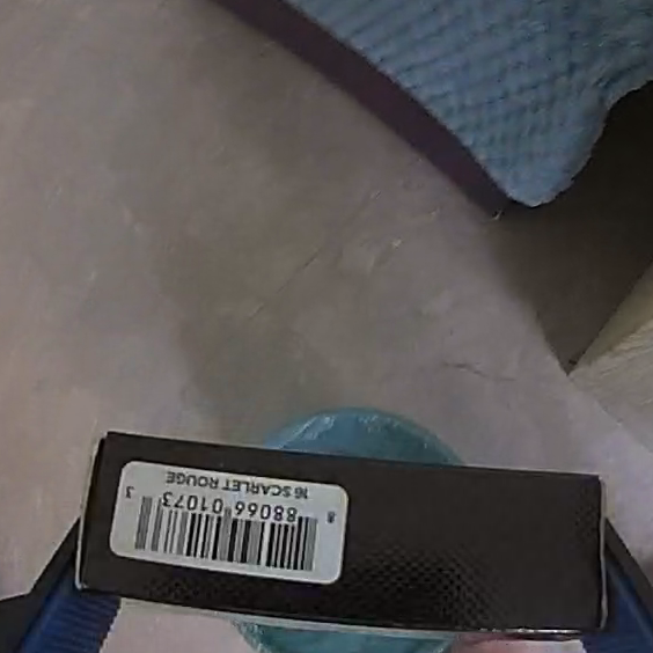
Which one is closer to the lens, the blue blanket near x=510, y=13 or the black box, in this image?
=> the black box
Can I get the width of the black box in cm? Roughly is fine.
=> 2 cm
